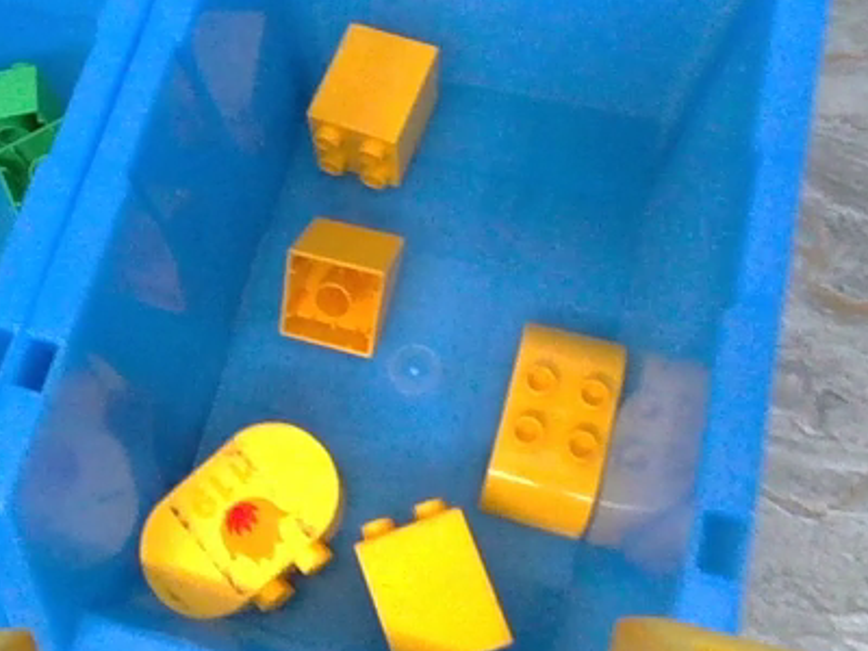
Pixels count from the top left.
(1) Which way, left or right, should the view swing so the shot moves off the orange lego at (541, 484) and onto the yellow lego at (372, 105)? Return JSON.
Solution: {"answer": "left"}
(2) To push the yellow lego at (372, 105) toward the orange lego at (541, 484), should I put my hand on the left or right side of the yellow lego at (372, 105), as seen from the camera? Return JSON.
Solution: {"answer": "left"}
